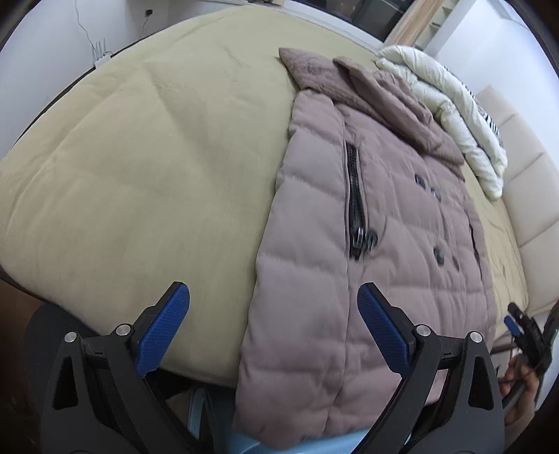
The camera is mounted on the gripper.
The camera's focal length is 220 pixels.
Q: Distance from camera to the surface at x=205, y=309: does it exceed 4 inches? (yes/no)
A: Yes
Q: Tell me how far into the scene the surface at x=300, y=297 sits, measured from the camera. Give it in inches. Reply in plain English.
A: From the viewpoint of this photo, the surface at x=300, y=297 is 6.6 inches away.
Q: Judging from the image, how far is the surface at x=346, y=198 from the surface at x=244, y=139 in inches? Reply in plain English.
A: The Euclidean distance from the surface at x=346, y=198 to the surface at x=244, y=139 measures 5.4 inches.
Q: How far is the surface at x=396, y=329 from me, looking through this camera in inches? Reply in plain English.
A: The surface at x=396, y=329 appears at a camera distance of 2.8 inches.
Q: how far away is the surface at x=213, y=316 from the camera in this shot
Give it in inches. Reply in plain English.
A: From the viewpoint of this photo, the surface at x=213, y=316 is 6.0 inches away.
Q: I'm wondering how far the surface at x=205, y=309 is from the surface at x=213, y=316. Give it in inches. Reply in plain English.
A: A string stretched from the surface at x=213, y=316 to the surface at x=205, y=309 would measure 0.3 inches.
Q: How far is the surface at x=300, y=297 from the surface at x=325, y=195 in inches? Reply in plain English.
A: As the crow flies, the surface at x=300, y=297 to the surface at x=325, y=195 is 4.5 inches.
Q: how far away is the surface at x=325, y=195 from the camera in this shot
Give it in inches. Reply in plain English.
A: The camera sees the surface at x=325, y=195 at a depth of 8.9 inches.
